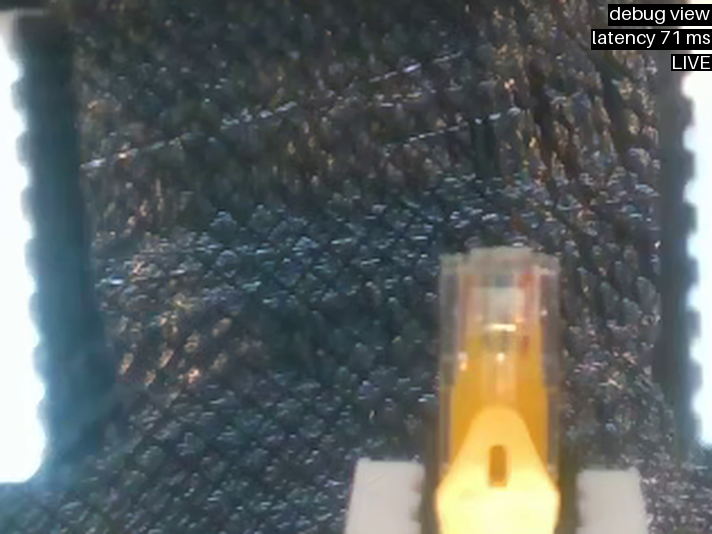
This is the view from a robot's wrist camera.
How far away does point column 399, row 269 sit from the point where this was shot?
45.3cm
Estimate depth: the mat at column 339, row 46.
46.5cm
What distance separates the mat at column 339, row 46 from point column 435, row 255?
7.9cm
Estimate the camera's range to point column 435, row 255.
45.3cm
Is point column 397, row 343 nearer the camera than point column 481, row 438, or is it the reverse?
point column 481, row 438
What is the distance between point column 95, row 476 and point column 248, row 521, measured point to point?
5.0cm
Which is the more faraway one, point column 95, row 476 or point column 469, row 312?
point column 95, row 476
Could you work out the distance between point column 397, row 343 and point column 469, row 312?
31.7cm
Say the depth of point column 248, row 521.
44.5cm
